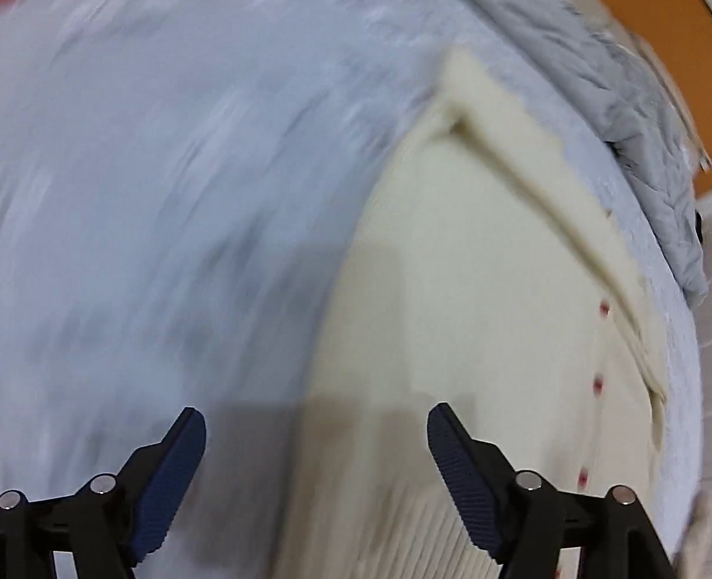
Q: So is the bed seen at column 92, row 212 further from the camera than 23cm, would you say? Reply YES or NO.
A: NO
